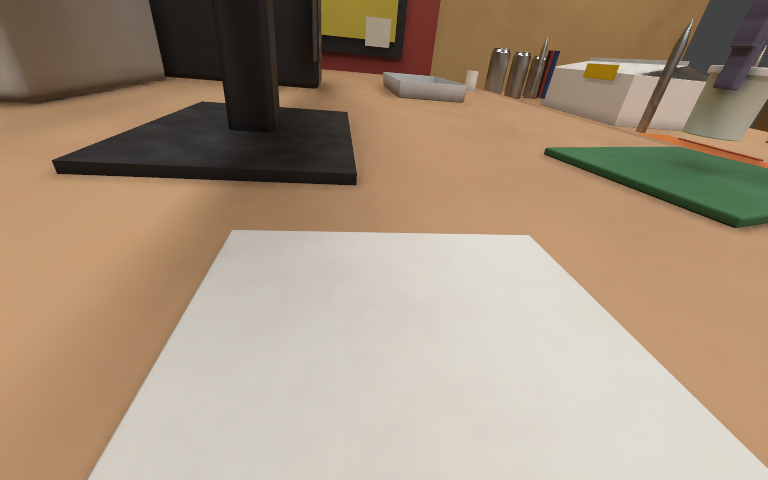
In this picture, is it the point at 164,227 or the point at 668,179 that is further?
the point at 668,179

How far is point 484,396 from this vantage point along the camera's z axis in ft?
0.42

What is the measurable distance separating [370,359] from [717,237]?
1.120 feet

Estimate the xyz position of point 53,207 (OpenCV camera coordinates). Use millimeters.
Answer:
(-236, -23, 233)

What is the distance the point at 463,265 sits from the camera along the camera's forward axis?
208 mm

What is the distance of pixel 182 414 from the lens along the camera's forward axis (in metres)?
0.11

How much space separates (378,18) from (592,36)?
1.75 m

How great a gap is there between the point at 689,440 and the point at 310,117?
1.832ft

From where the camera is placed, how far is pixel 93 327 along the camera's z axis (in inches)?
5.67

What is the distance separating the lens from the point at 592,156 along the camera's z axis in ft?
1.56

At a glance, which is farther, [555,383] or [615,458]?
[555,383]

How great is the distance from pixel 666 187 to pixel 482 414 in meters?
0.40

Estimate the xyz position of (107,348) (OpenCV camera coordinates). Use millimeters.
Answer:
(-115, 45, 135)

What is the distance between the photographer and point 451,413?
12.1 cm

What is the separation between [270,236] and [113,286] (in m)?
0.09

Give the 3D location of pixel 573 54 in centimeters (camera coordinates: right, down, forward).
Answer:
(156.4, -153.1, 269.5)

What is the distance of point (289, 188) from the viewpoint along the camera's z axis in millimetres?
301

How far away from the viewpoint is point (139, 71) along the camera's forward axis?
0.77 meters

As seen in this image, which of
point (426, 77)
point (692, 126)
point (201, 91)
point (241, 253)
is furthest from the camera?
point (426, 77)

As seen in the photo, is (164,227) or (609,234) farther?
(609,234)

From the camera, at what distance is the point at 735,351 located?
0.17 m

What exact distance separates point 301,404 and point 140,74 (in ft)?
3.16

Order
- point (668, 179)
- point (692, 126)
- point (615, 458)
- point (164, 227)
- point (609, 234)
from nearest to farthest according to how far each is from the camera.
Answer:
point (615, 458)
point (164, 227)
point (609, 234)
point (668, 179)
point (692, 126)
